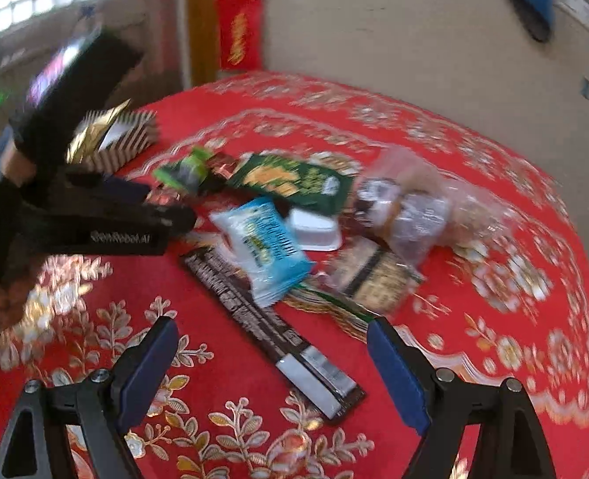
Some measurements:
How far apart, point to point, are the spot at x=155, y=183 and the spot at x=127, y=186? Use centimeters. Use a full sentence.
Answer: Between the spot at x=155, y=183 and the spot at x=127, y=186, the distance is 6.0 cm.
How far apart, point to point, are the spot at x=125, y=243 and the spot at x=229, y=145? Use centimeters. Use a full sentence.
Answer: Between the spot at x=125, y=243 and the spot at x=229, y=145, the distance is 22.6 cm.
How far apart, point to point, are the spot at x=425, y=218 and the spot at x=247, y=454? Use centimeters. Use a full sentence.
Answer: Between the spot at x=425, y=218 and the spot at x=247, y=454, the distance is 17.8 cm.
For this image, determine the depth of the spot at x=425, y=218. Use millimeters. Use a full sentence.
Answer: Along the camera's viewing axis, the spot at x=425, y=218 is 170 mm out.
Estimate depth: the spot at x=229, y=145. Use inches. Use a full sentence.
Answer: From where the picture was taken, the spot at x=229, y=145 is about 12.1 in away.
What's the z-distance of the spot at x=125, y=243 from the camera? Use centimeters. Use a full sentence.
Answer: Measured from the camera, the spot at x=125, y=243 is 11.3 cm away.
